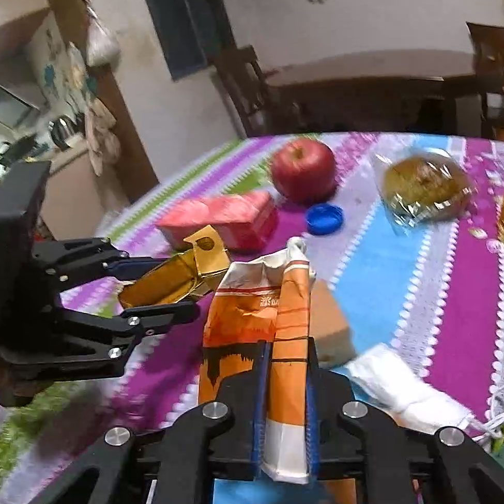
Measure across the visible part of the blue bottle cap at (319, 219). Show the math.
Physical size ≈ 3.9 cm
Opposite edges: (306, 221), (343, 216)
Size in pixels = √((343 - 306)² + (221 - 216)²) = 37 px
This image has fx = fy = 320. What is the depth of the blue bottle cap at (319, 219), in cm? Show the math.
Distance = focal length · physical size / size in pixels = 320 · 3.9 / 37 = 33.7 cm
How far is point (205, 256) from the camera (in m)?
0.218
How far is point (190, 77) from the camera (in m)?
1.598
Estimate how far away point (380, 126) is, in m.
1.160
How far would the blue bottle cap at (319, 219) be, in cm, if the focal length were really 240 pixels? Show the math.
Distance = focal length · physical size / size in pixels = 240 · 3.9 / 37 = 25.3 cm
